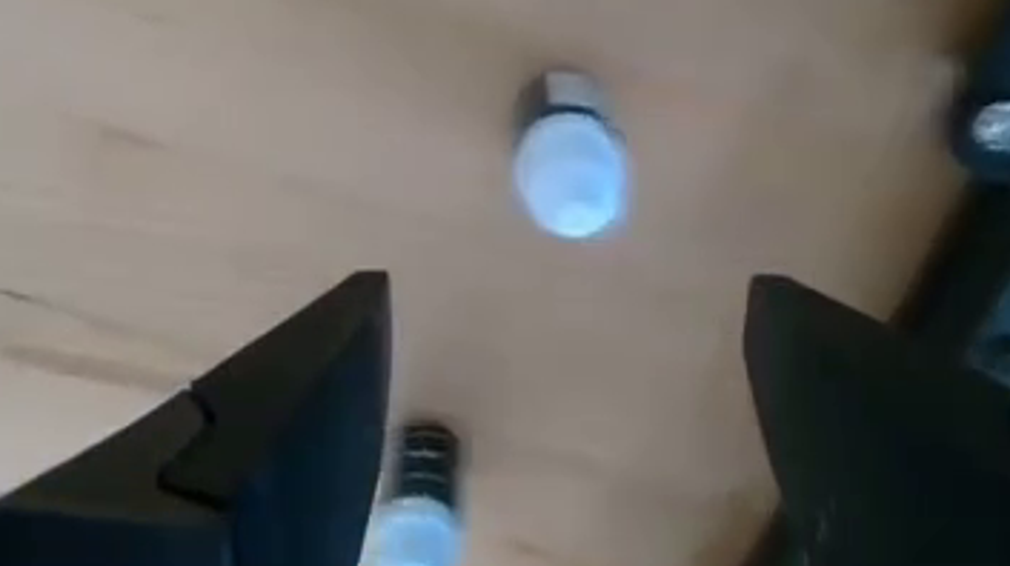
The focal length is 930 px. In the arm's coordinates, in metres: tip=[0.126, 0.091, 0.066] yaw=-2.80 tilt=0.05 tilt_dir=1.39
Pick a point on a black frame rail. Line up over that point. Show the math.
Black frame rail: at (974, 267)
Spot straight below the gripper: (565, 155)
Offset right in the image ~ 0.086 m
Offset up in the image ~ -0.034 m
Image right, in the arm's axes = (cos(yaw), sin(yaw)) = (cos(-2.80), sin(-2.80)) = (-0.942, -0.335)
Image up, in the arm's axes = (-sin(yaw), cos(yaw)) = (0.335, -0.942)
Move = offset right * image right + offset up * image up = 0.086 * (-0.942, -0.335) + (-0.034) * (0.335, -0.942) = (-0.092, 0.003) m
Target = tip + move = (0.126, 0.091) + (-0.092, 0.003) = (0.034, 0.094) m
Distance to move = sqrt((-0.092)**2 + 0.003**2) = 0.092 m
Lined up before moving (within 0.02 m)? 0.092 >= 0.02, so no
